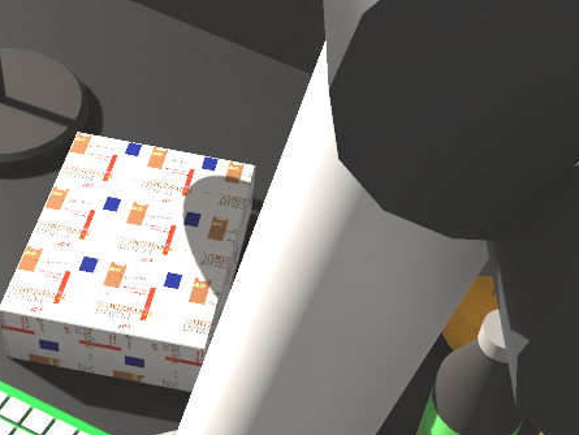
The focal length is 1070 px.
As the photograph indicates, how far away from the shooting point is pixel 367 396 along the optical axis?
387 millimetres

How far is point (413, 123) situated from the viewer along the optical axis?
0.27 metres

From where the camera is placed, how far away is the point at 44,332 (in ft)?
2.53

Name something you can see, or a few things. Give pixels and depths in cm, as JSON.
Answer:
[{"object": "box", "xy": [129, 262], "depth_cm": 80.1}, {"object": "bottle", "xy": [463, 431], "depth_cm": 65.6}]

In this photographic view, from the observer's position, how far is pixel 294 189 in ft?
1.13

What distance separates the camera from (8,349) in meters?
0.79

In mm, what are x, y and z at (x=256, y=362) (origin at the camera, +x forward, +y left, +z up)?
(391, 12, -53)

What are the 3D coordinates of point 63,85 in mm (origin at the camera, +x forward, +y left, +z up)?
(988, 206, 120)

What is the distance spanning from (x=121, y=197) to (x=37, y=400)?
174 mm

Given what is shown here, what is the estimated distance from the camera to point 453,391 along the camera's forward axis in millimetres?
649

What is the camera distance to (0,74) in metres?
0.94

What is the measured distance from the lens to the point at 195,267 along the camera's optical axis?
2.636ft
